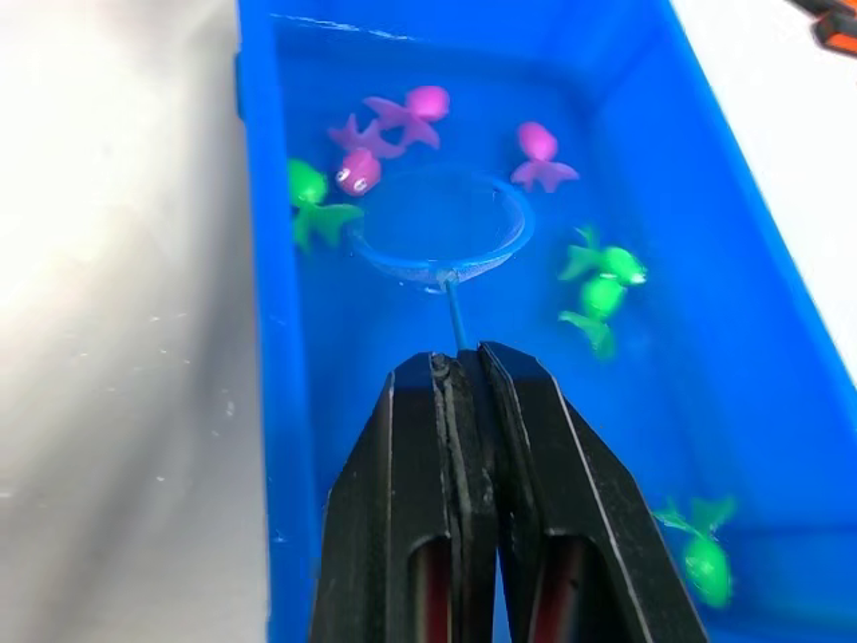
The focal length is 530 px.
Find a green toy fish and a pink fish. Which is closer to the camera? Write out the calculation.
Green toy fish: at (706, 563), depth ~ 18.6 cm
Pink fish: at (537, 141), depth ~ 24.2 cm
Depths: 18.6 < 24.2
Closer to the camera: green toy fish
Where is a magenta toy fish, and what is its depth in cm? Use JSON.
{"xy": [426, 103], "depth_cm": 23.0}
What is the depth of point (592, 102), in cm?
26.6
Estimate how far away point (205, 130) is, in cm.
21.5
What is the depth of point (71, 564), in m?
0.151
